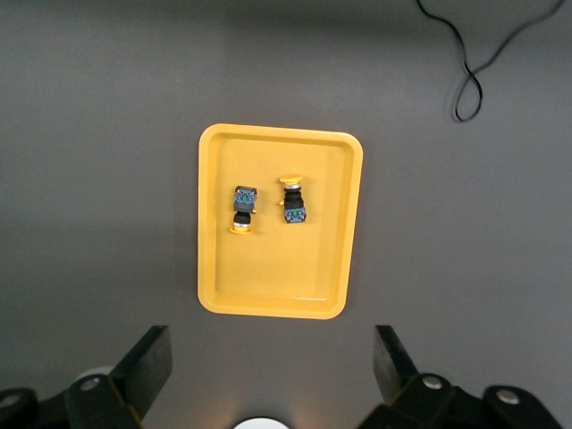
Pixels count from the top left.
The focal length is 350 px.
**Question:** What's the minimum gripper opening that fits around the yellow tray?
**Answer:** ~26.6 cm

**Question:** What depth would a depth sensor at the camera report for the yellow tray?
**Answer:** ~63.7 cm

